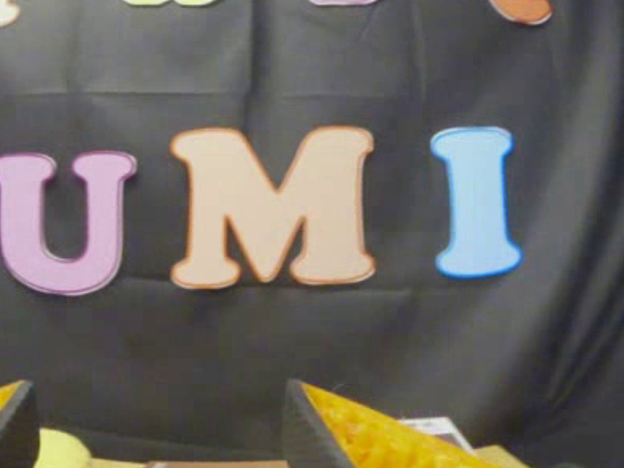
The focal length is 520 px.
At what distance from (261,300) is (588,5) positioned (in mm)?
1021

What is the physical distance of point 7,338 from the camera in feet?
2.953

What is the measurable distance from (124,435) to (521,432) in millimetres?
787

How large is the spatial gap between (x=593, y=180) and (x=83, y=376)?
1.086 metres

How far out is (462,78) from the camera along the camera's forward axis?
38.76 inches

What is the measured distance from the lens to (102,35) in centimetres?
97.0

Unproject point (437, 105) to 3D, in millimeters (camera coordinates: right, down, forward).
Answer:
(257, -279, 981)

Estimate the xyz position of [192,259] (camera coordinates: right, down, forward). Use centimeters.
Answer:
(-21.6, 5.5, 93.7)

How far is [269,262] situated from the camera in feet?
3.087

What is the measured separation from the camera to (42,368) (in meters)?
0.904

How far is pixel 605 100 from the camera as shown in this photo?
3.052 feet

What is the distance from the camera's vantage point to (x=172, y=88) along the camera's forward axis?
0.963 metres

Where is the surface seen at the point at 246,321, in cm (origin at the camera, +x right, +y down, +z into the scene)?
(-11.3, 18.3, 93.5)

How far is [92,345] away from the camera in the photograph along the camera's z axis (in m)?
0.917

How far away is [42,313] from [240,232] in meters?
0.436

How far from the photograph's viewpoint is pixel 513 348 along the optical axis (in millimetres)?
922

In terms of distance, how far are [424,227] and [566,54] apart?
54.0 centimetres

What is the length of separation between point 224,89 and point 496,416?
90.4 cm
